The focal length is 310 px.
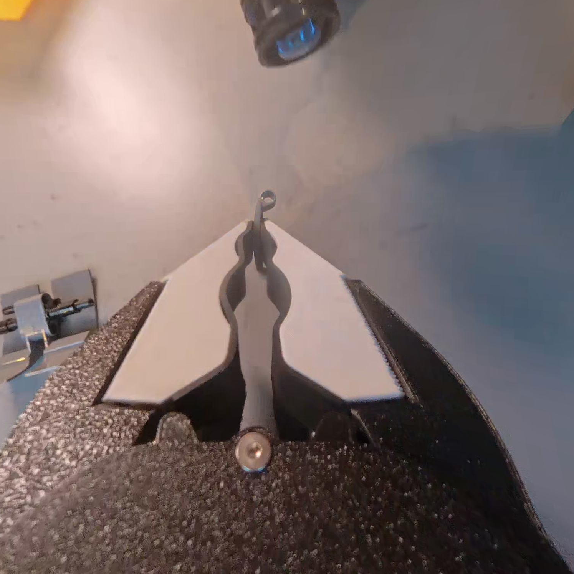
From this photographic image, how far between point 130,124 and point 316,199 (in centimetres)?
13.8

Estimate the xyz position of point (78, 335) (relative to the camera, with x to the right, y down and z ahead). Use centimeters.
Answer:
(-11.0, 2.4, 15.7)

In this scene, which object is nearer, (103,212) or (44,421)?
(44,421)

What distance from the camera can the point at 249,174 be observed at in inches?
7.00

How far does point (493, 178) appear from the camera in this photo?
16.7cm

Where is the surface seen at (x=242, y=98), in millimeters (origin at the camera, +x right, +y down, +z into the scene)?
(-30, -125, 189)

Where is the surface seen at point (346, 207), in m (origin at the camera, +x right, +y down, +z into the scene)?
(0.032, -0.045, 0.170)

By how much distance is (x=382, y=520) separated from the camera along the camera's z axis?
0.05 m

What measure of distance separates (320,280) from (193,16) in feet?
0.79

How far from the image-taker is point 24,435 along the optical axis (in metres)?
0.06

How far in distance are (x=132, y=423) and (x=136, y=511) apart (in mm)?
17

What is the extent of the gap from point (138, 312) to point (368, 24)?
233mm

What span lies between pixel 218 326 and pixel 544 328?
5.97 inches

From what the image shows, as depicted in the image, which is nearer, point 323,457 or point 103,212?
point 323,457

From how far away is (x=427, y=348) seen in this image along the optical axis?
8.0 cm

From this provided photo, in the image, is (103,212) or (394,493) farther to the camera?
(103,212)

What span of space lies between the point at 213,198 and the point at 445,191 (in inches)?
5.05

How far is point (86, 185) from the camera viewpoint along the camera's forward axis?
0.18 m

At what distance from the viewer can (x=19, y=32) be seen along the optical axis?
216 mm

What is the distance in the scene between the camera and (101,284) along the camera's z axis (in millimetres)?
170

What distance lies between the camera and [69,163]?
7.40 inches
